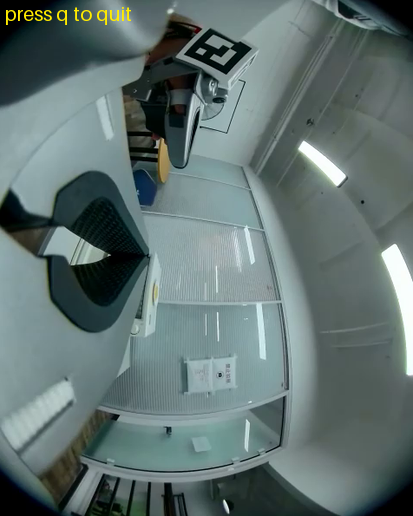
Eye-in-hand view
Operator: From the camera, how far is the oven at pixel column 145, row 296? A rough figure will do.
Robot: 0.6 metres.
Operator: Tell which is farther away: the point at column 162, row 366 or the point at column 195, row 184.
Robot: The point at column 195, row 184.
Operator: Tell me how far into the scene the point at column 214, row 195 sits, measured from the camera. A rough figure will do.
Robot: 2.0 metres.
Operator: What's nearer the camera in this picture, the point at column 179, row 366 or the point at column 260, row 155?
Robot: The point at column 179, row 366.
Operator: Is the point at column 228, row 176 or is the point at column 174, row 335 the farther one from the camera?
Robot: The point at column 228, row 176.
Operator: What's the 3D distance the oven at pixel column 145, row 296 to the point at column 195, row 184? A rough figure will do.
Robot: 2.1 metres.
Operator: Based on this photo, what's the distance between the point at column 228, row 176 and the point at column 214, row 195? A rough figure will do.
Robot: 0.9 metres.
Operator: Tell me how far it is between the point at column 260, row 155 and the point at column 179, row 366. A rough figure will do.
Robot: 4.2 metres.
